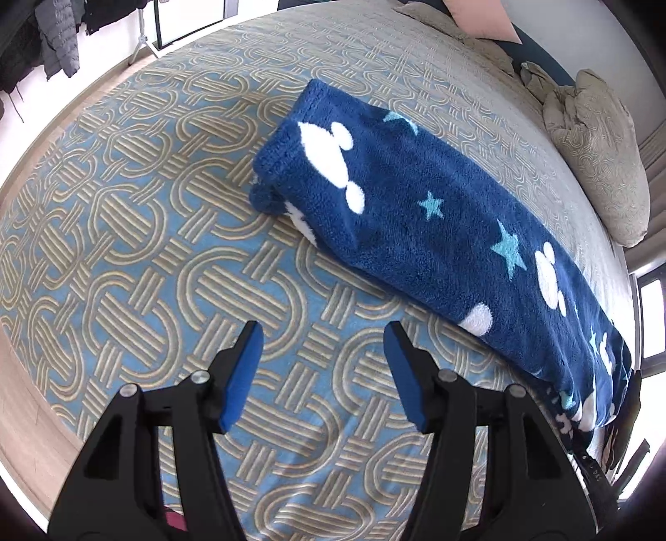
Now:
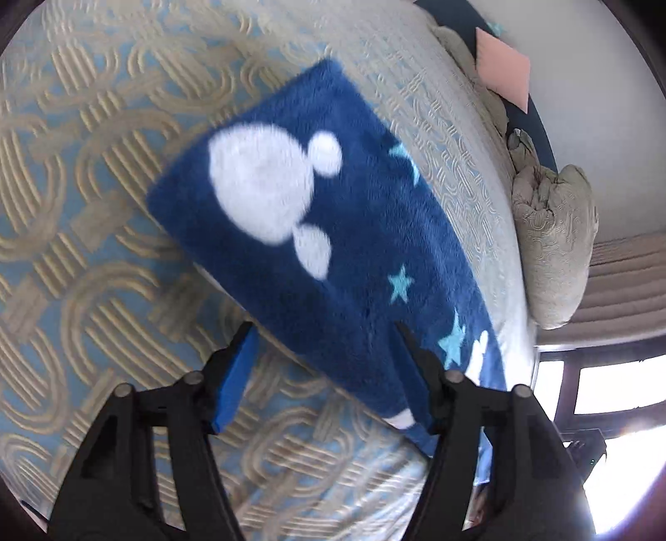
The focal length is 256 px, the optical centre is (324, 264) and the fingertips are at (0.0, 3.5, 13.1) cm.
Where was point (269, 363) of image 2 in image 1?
[341, 291]
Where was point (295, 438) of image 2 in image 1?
[378, 356]
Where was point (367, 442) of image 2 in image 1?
[455, 364]
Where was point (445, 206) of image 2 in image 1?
[466, 150]
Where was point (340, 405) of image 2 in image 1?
[417, 326]
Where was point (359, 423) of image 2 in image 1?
[440, 343]
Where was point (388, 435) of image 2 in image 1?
[477, 359]
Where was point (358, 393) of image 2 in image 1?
[419, 297]
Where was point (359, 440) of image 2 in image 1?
[446, 363]
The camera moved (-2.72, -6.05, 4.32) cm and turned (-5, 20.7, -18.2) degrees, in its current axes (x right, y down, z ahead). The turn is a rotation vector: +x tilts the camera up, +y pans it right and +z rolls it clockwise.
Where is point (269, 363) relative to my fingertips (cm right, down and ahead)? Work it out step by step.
In image 1: (341, 291)
Lens distortion: small
With the camera's turn undone = (341, 291) rotated by (5, -20.7, 18.2) degrees = (242, 258)
Parallax in y = 258 - 363 = -105 px
Pixels from centre = 258 - 264 = -6 px
Depth = (focal length * move down - pixels from centre * move ahead) / parallax = (256 * (-6.05) - (-6) * 4.32) / (-105) = (-1548.8 - (-25.92)) / (-105) = -1522.88 / (-105) = 14.5 cm
Right of the camera ~ -3.3 cm
Down from the camera ~ 6.0 cm
From the fingertips = (right, down, depth) - fingertips = (-3.3, 6.0, 14.5) - (0.0, 3.5, 13.1) = (-3.3, 2.5, 1.4) cm
If I closed now, would that point be between the fingertips? no
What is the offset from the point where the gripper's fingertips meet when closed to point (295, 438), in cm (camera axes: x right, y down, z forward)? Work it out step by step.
In image 1: (378, 356)
Lens distortion: too large to triangulate
Estimated depth ~ 13.7 cm
Right of the camera ~ -1.9 cm
Down from the camera ~ 11.2 cm
From the fingertips = (right, down, depth) - fingertips = (-1.9, 11.2, 13.7) - (0.0, 3.5, 13.1) = (-1.9, 7.7, 0.6) cm
If I closed now, would that point be between the fingertips? no
